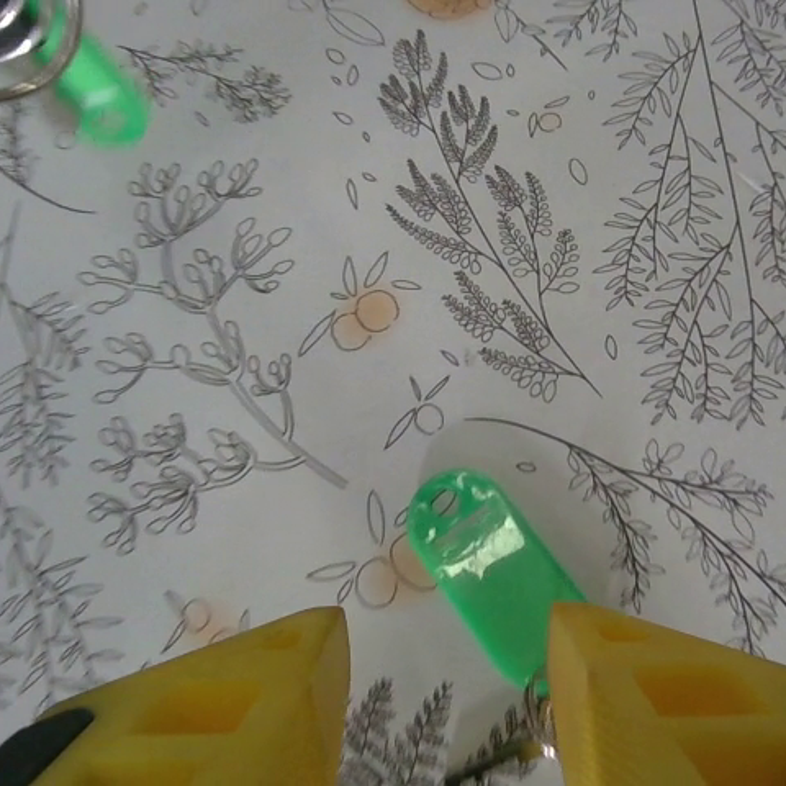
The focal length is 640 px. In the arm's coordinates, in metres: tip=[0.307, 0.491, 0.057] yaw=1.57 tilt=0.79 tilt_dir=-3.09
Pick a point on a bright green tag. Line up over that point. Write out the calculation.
Bright green tag: at (474, 541)
Where the gripper would land: (457, 634)
Offset right in the picture ≈ 0.004 m
Offset up in the picture ≈ 0.018 m
Picture right, in the arm's axes = (cos(yaw), sin(yaw)) = (cos(1.57), sin(1.57)) = (0.001, 1.000)
Picture up, in the arm's axes = (-sin(yaw), cos(yaw)) = (-1.000, 0.001)
Move = offset right × picture right + offset up × picture up = 0.004 × (0.001, 1.000) + 0.018 × (-1.000, 0.001) = (-0.018, 0.004) m
New position = tip + move = (0.307, 0.491) + (-0.018, 0.004) = (0.289, 0.495) m
Distance to move = √((-0.018)² + 0.004²) = 0.018 m
Lined up already (within 0.02 m)? 0.018 < 0.02, so yes
